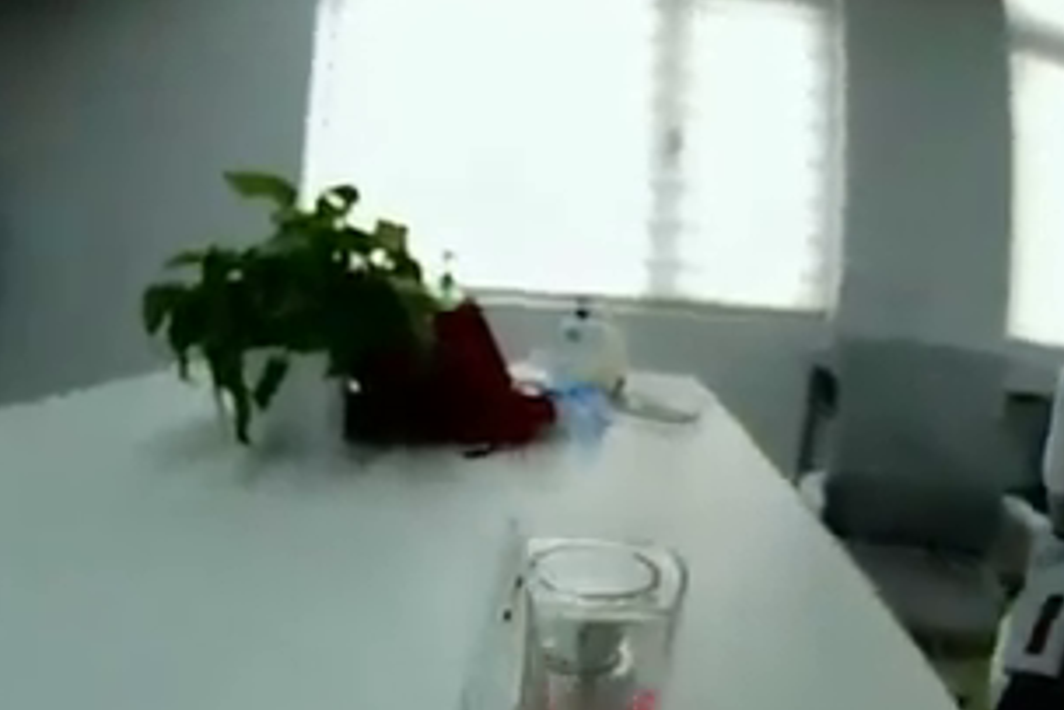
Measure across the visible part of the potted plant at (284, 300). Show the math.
Real span ≈ 26.1 cm
Opposite edges: (210, 375), (359, 226)
Span in the image = √((359 - 210)² + (375 - 226)²) = 211 px
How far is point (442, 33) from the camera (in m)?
2.283
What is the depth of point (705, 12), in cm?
215.8
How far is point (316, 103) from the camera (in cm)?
233.7
